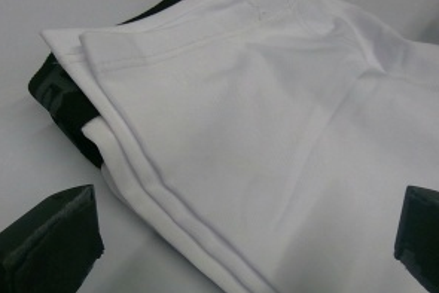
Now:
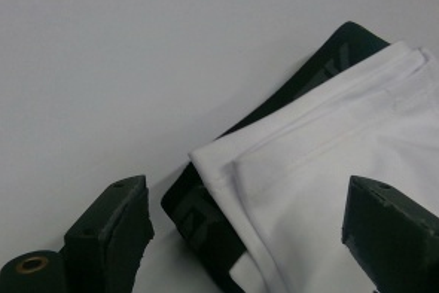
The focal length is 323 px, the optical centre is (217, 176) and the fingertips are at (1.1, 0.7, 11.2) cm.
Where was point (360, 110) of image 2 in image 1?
[227, 20]
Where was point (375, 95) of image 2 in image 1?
[240, 7]
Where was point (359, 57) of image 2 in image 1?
out of view
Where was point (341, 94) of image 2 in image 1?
[207, 4]
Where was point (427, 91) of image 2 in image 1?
[291, 6]
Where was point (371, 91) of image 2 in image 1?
[236, 3]
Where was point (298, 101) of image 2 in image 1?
[166, 11]
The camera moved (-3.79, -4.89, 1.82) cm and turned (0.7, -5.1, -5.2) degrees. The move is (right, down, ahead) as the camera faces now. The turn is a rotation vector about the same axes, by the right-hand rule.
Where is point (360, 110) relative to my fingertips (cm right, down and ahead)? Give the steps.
Same point in image 1: (227, 20)
Lens distortion: small
Without the rotation = (227, 20) rotated by (-0.7, 5.1, 5.2) degrees = (270, 26)
Parallax in x = 270 − 360 = -90 px
Pixels from centre = 270 − 217 = 53 px
Depth = (focal length × move right − pixels from centre × move ahead) ÷ parallax = (323 × (-3.79) − 53 × 1.82) ÷ (-90) = (-1224.17 − 96.46) ÷ (-90) = -1320.63 ÷ (-90) = 14.7 cm
Right of the camera = (x − centre x) × depth ÷ focal length = (360 − 217) × 14.7 ÷ 323 = 6.5 cm
Down from the camera = (y − centre y) × depth ÷ focal length = (110 − 176) × 14.7 ÷ 323 = -3.0 cm
From the fingertips = (right, down, depth) − fingertips = (6.5, -3.0, 14.7) − (1.1, 0.7, 11.2) = (5.4, -3.7, 3.5) cm
Would closing now pinch that exact spot? no
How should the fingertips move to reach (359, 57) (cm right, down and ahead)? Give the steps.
Same point in image 1: out of view, so can't triangulate
Depth ≈ 17.0 cm
Right of the camera = (x − centre x) × depth ÷ focal length = (359 − 217) × 17.0 ÷ 323 = 7.5 cm
Down from the camera = (y − centre y) × depth ÷ focal length = (57 − 176) × 17.0 ÷ 323 = -6.3 cm
From the fingertips = (right, down, depth) − fingertips = (7.5, -6.3, 17.0) − (1.1, 0.7, 11.2) = (6.4, -7.0, 5.8) cm
Would closing now pinch that exact spot? no
